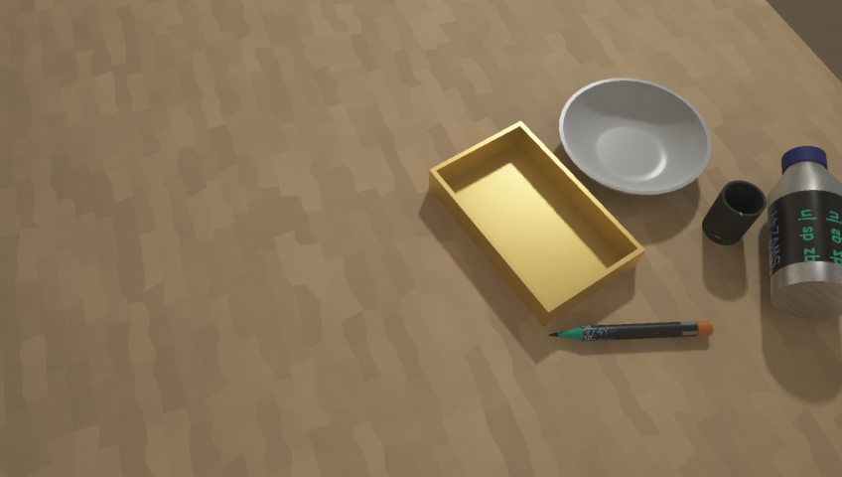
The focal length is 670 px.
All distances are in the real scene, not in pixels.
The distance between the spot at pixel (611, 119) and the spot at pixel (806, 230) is 17.5 cm.
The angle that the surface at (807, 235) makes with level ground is 30°.
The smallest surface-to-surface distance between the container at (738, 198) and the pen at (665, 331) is 7.0 cm.
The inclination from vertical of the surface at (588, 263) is 90°.
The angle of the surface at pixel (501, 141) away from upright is 1°.
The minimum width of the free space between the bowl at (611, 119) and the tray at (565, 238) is 0.7 cm.
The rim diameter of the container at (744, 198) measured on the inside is 2.7 cm.
